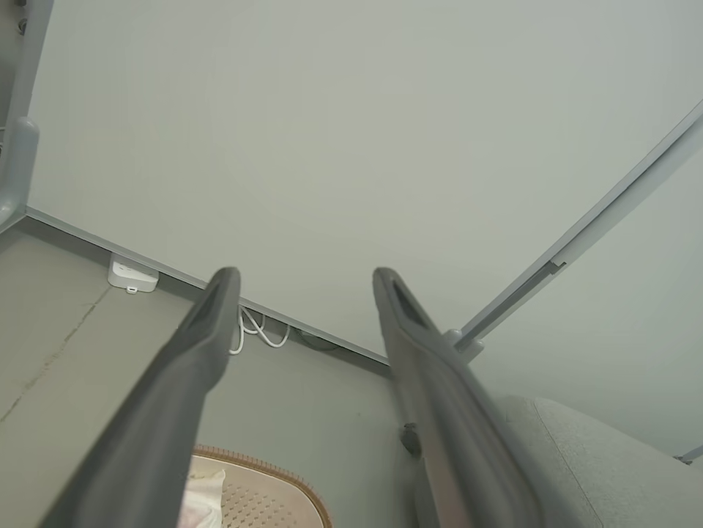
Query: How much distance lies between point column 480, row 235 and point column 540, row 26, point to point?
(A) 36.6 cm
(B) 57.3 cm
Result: A
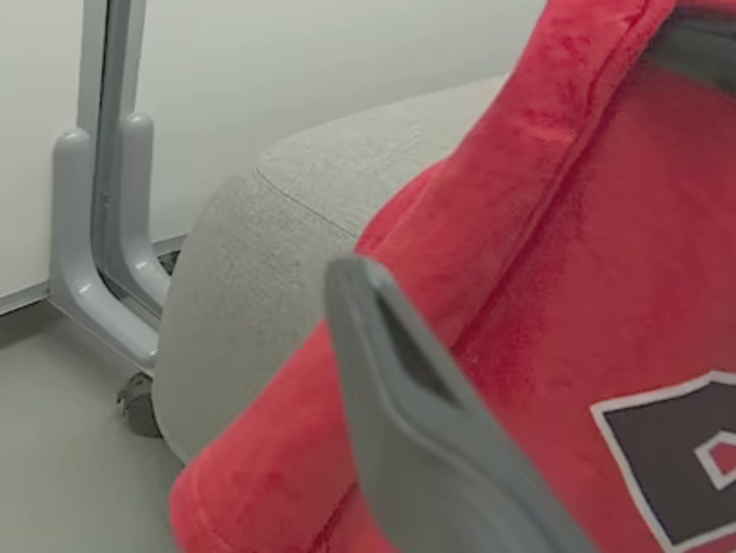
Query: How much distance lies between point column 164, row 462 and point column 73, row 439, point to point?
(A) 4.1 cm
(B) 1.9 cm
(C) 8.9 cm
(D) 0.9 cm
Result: C
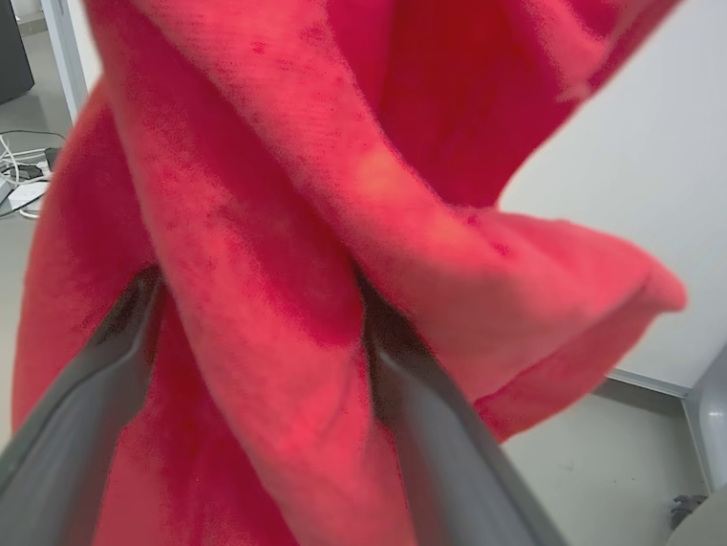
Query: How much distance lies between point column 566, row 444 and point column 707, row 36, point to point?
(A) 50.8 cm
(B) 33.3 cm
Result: A
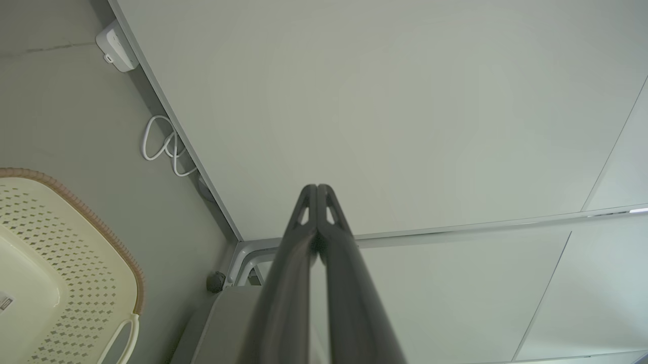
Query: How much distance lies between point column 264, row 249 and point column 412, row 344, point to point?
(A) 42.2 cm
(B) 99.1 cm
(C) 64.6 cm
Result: B
